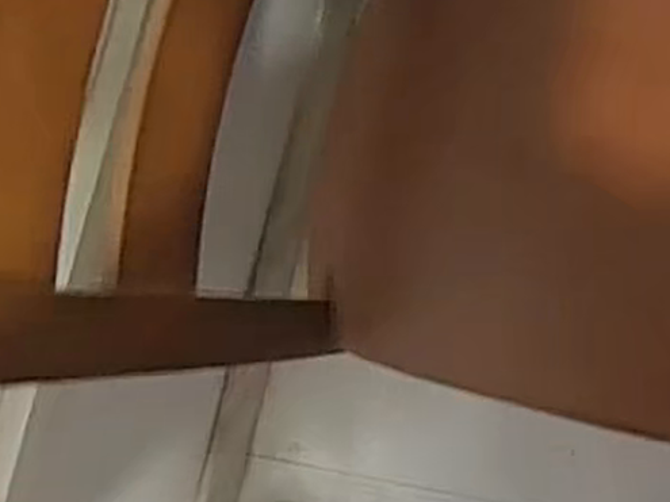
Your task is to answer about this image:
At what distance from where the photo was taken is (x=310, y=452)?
4.333 ft

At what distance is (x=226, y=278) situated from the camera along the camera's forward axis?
1060mm

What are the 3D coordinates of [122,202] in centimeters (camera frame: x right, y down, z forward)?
(-11.0, -3.0, 54.9)

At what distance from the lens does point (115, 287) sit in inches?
21.63

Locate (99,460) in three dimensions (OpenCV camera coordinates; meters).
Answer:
(-0.224, 0.211, 1.046)

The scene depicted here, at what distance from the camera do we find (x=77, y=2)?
50.5cm

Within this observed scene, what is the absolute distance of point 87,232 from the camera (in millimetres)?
531

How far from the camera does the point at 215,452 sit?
1126mm

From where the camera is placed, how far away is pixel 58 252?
0.52 m

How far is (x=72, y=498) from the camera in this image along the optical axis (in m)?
1.03

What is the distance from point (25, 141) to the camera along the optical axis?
1.616 feet

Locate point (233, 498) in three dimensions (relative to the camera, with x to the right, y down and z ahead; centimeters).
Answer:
(-10.5, 29.3, 117.6)
